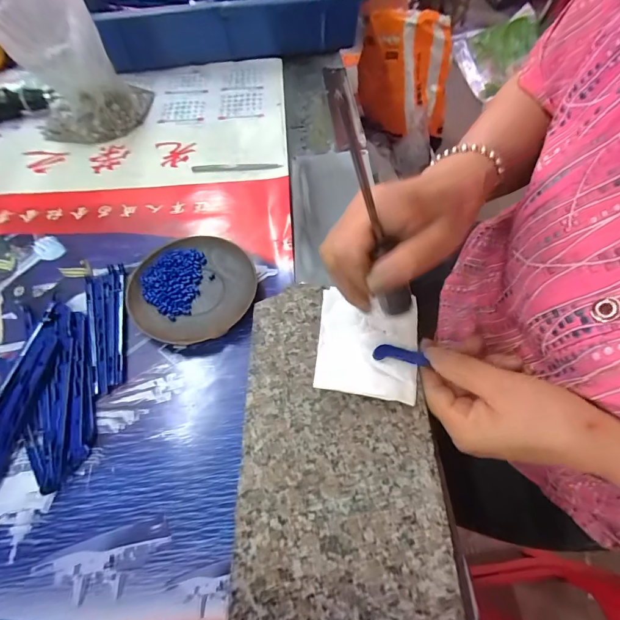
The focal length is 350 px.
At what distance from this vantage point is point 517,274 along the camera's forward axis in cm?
26.5

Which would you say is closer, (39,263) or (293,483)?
(293,483)

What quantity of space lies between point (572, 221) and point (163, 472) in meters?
0.327

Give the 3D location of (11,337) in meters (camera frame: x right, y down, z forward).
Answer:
(-0.268, 0.025, 0.318)

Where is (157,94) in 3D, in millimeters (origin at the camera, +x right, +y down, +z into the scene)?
(-222, -314, 516)

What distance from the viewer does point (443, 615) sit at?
19.8 centimetres

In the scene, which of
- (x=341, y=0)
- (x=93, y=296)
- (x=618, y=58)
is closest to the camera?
(x=618, y=58)

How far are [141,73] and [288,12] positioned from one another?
0.803 feet

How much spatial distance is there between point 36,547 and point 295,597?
17.9 centimetres

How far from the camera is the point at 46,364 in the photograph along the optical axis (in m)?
0.291

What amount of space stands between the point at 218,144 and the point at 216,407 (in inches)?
13.34

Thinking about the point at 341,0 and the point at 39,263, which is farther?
the point at 341,0

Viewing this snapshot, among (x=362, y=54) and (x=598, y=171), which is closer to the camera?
(x=598, y=171)

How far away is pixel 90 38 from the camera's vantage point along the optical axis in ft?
1.355

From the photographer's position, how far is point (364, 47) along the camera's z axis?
4.128 feet

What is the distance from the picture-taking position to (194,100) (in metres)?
0.507

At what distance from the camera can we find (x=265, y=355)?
0.918 ft

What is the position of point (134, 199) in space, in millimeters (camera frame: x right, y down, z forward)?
(-202, -127, 407)

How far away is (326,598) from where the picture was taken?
20.3cm

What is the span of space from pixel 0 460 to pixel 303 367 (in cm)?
23.6

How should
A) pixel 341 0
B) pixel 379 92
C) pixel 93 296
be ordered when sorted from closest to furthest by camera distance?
pixel 93 296, pixel 341 0, pixel 379 92

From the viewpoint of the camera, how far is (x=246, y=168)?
1.402 feet

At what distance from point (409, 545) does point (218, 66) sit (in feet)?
2.180
